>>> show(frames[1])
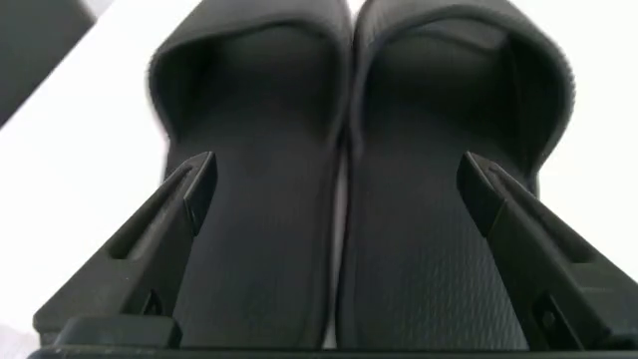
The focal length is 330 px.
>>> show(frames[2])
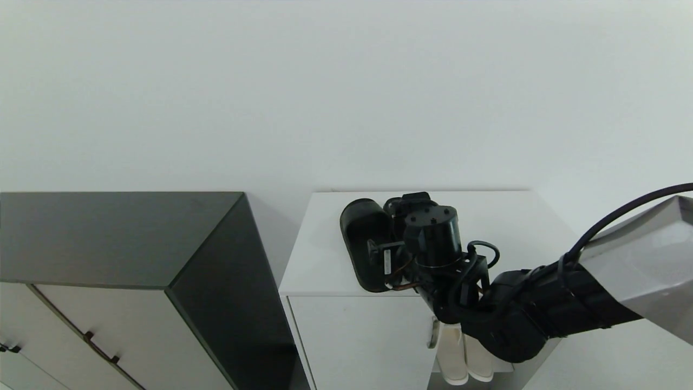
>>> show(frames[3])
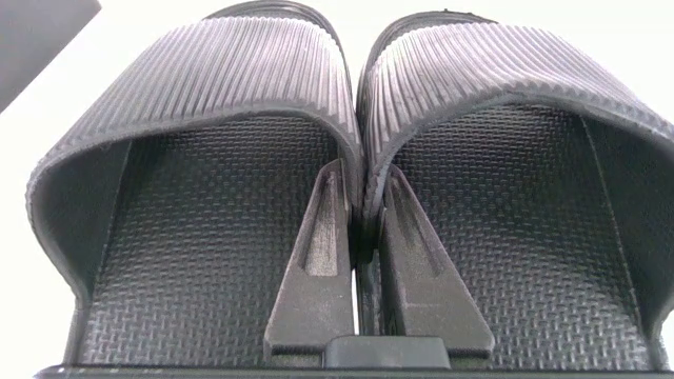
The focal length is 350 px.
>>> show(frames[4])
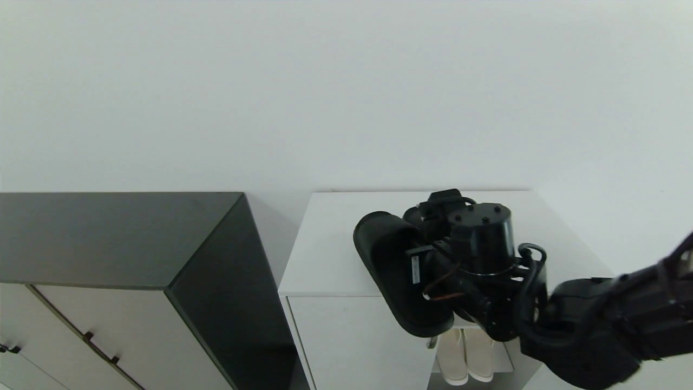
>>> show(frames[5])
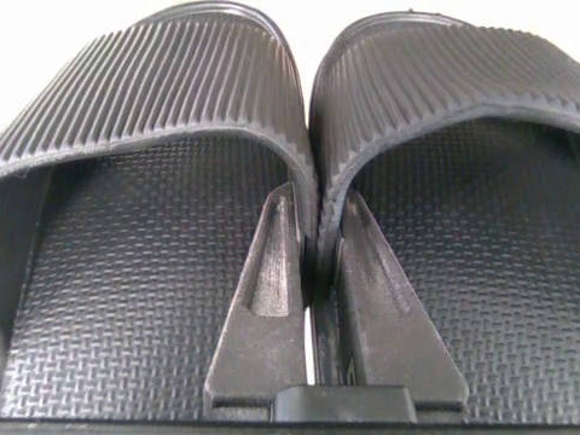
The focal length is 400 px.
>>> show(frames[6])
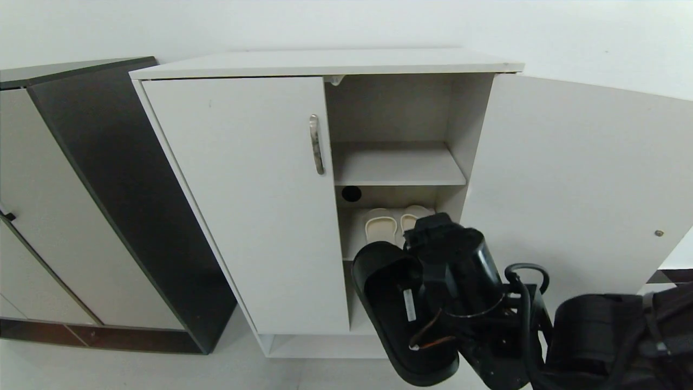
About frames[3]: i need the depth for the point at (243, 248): 0.118 m
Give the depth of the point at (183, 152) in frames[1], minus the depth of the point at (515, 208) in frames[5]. 0.051 m
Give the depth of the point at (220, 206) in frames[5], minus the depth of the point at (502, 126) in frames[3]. 0.021 m
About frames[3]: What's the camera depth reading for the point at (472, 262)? 0.117 m
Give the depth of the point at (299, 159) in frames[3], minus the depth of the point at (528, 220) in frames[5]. -0.027 m
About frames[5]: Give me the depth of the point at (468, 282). 0.145 m
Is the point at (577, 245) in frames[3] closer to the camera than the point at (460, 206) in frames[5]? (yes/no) yes
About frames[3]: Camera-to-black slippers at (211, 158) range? 0.130 m
